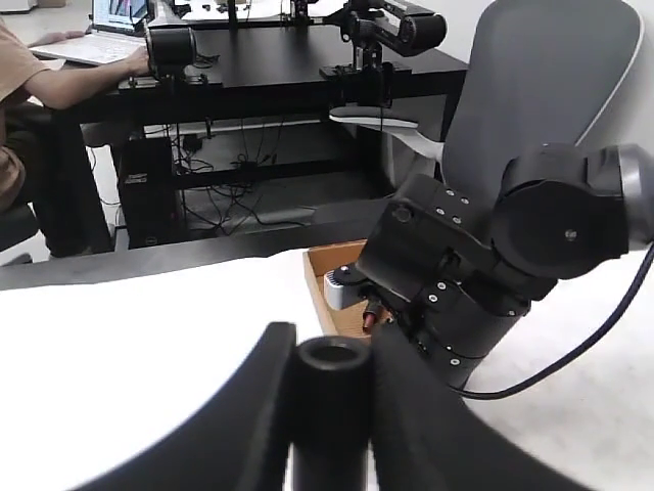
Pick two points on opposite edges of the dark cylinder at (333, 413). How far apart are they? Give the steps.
True size ≈ 1.6 cm
Endpoints: (294, 413), (370, 414)
Size in pixels = √((370 − 294)² + (414 − 413)²) = 76 px
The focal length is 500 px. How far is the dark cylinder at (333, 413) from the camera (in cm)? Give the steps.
Depth = focal length × true size ÷ size in pixels = 500 × 1.6 ÷ 76 = 10.5 cm
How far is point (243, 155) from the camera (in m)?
2.527
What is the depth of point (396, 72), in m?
1.414
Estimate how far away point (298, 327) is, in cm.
54.1
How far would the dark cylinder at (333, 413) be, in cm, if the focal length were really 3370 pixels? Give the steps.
Depth = focal length × true size ÷ size in pixels = 3370 × 1.6 ÷ 76 = 70.9 cm
